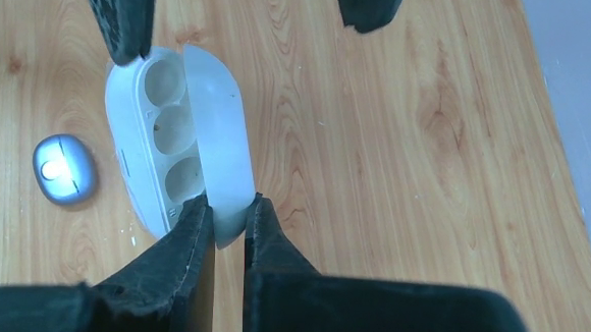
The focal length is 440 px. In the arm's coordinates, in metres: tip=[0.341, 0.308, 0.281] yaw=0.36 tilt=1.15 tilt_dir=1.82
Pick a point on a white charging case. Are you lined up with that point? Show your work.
White charging case: at (173, 96)
Going straight down, the gripper lands at: (170, 249)
Error right in the picture ≈ -0.020 m
Error up in the picture ≈ 0.031 m
Picture right, in the arm's axes = (cos(yaw), sin(yaw)) = (cos(0.36), sin(0.36)) = (0.936, 0.352)
Picture up, in the arm's axes = (-sin(yaw), cos(yaw)) = (-0.352, 0.936)
Move = error right × picture right + error up × picture up = -0.020 × (0.936, 0.352) + 0.031 × (-0.352, 0.936) = (-0.030, 0.022) m
Target = tip + move = (0.341, 0.308) + (-0.030, 0.022) = (0.311, 0.330) m
Distance to move = √((-0.030)² + 0.022²) = 0.037 m
Lined up (within 0.02 m)? 0.037 ≥ 0.02, so no
